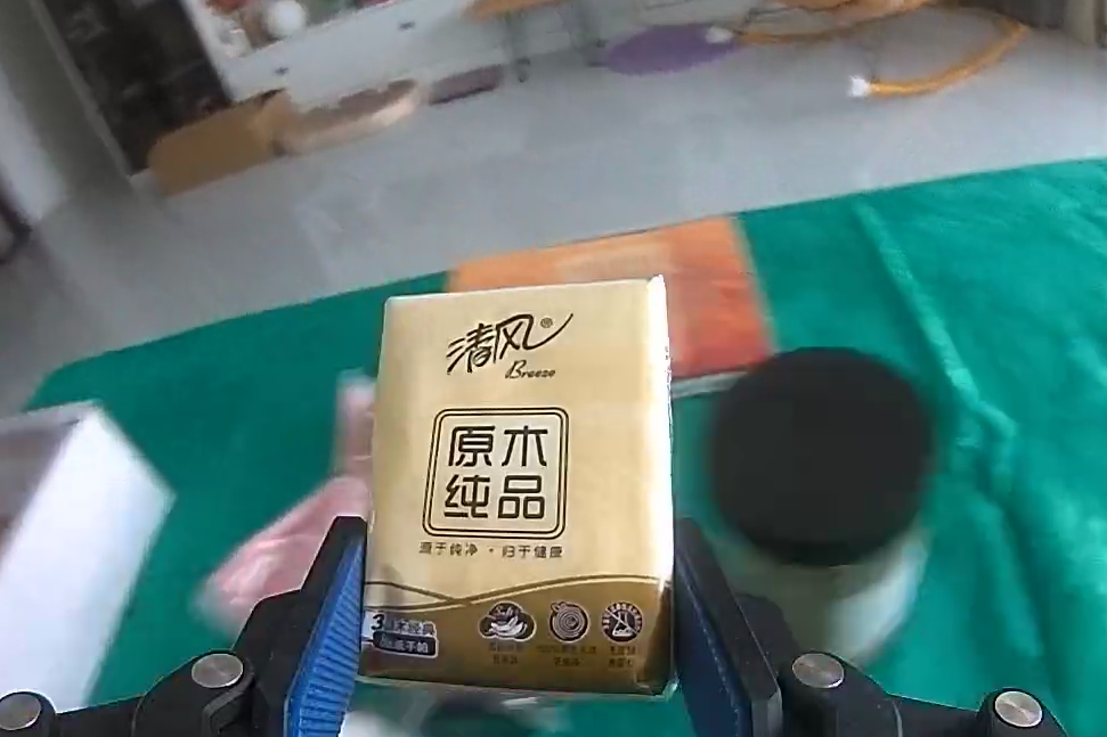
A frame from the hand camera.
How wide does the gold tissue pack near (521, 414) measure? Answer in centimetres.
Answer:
4.7 cm
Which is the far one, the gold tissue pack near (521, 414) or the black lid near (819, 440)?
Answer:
The black lid
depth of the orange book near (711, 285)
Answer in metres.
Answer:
0.423 m
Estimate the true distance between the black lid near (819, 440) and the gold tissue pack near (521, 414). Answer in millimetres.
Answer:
137 mm
